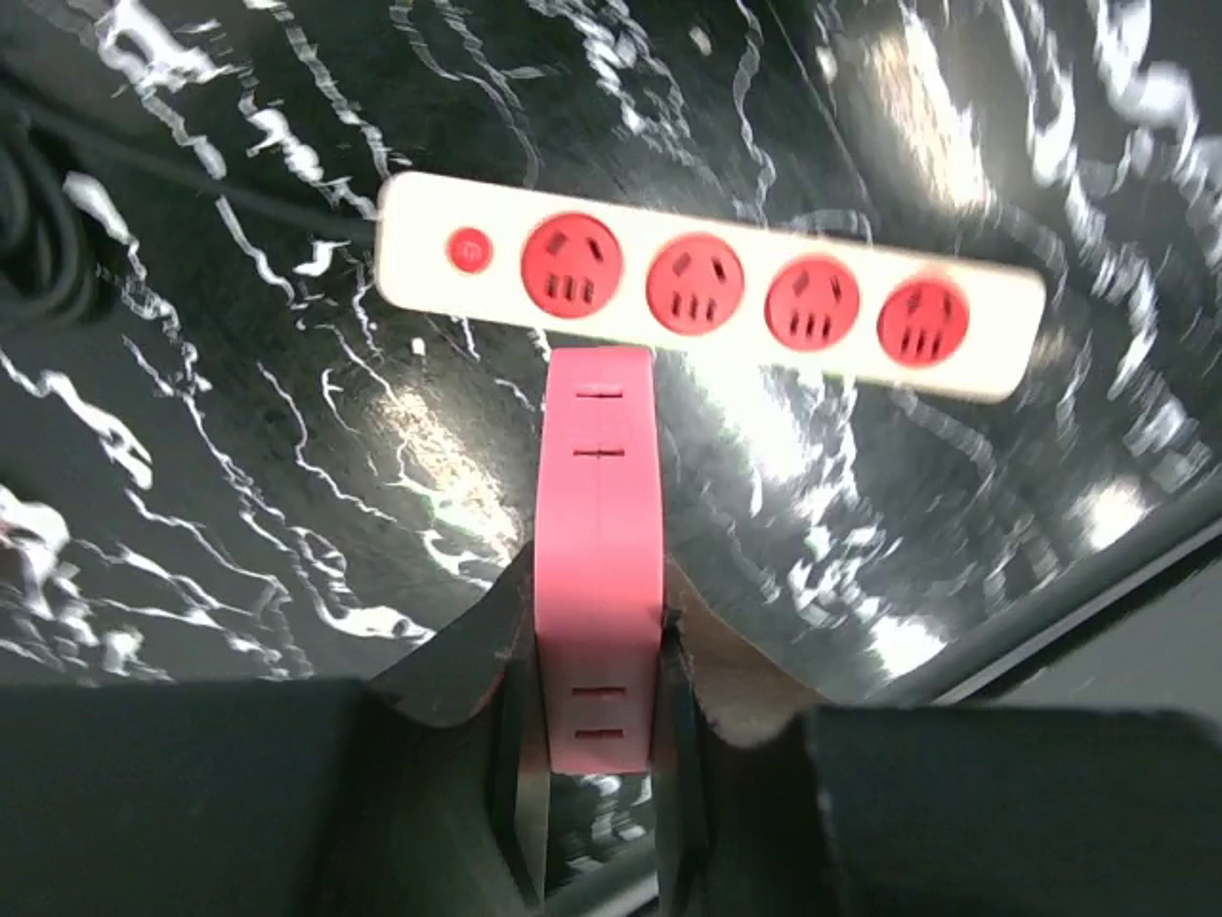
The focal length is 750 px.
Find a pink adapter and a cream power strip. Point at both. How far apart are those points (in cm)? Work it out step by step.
Pink adapter: pixel (600, 472), depth ≈ 11.2 cm
Cream power strip: pixel (468, 249), depth ≈ 25.5 cm
Difference in the image plane ≈ 8.9 cm
Depth difference = 25.5 − 11.2 = 14.3 cm
Total distance = √(difference in the image plane² + depth difference²) = √(8.9² + 14.3²) = 16.8 cm
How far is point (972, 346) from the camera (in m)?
0.285
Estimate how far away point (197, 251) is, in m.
0.273
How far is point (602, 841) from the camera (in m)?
0.372
